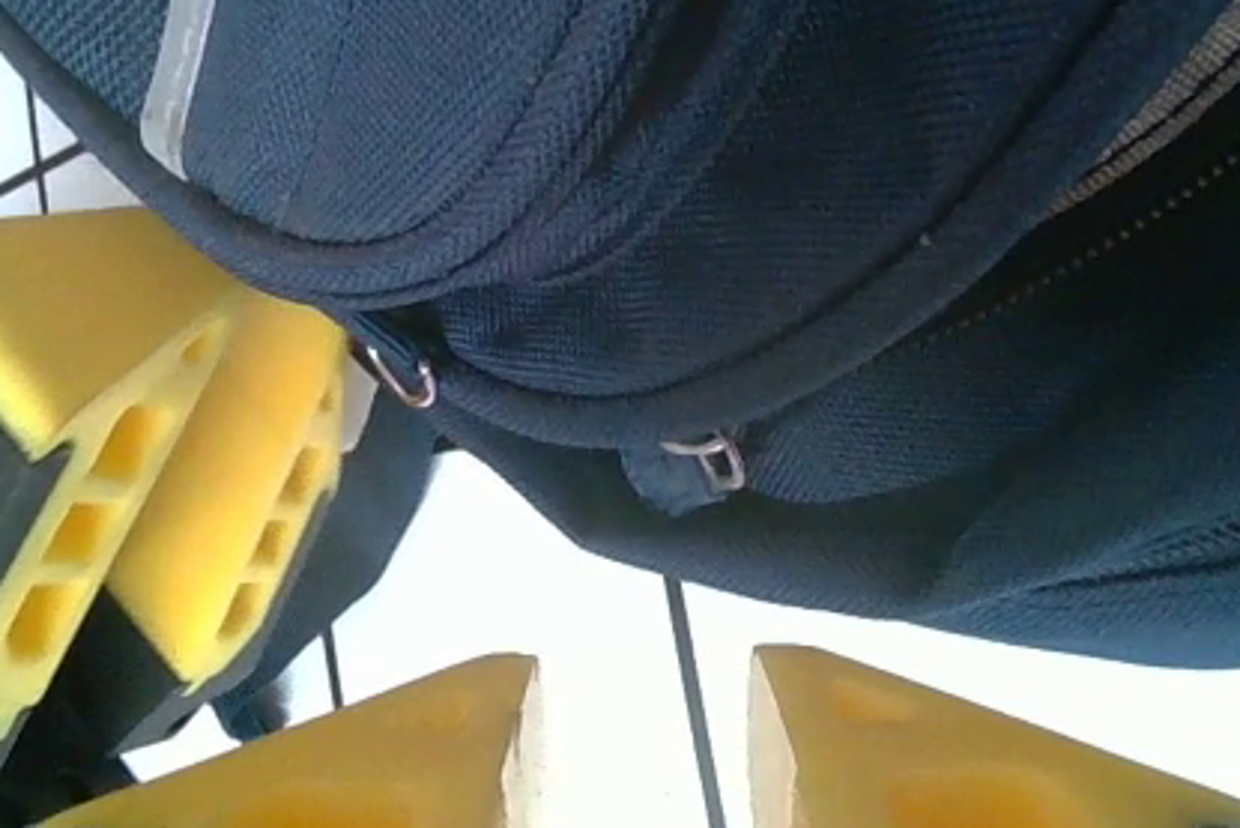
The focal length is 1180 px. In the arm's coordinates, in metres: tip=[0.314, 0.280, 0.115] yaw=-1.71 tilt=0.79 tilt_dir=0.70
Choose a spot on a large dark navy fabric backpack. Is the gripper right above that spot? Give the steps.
Large dark navy fabric backpack: pixel (969, 204)
Spot straight below the gripper: (937, 577)
Offset right in the picture ≈ 0.021 m
Offset up in the picture ≈ 0.039 m
Picture right, in the arm's axes = (cos(yaw), sin(yaw)) = (cos(-1.71), sin(-1.71)) = (-0.139, -0.990)
Picture up, in the arm's axes = (-sin(yaw), cos(yaw)) = (0.990, -0.139)
Move = offset right * picture right + offset up * picture up = 0.021 * (-0.139, -0.990) + 0.039 * (0.990, -0.139) = (0.036, -0.026) m
Goal = tip + move = (0.314, 0.280) + (0.036, -0.026) = (0.350, 0.254) m
Distance to move = sqrt(0.036^2 + (-0.026)^2) = 0.044 m
Lined up (within 0.02 m)? 0.044 >= 0.02, so no
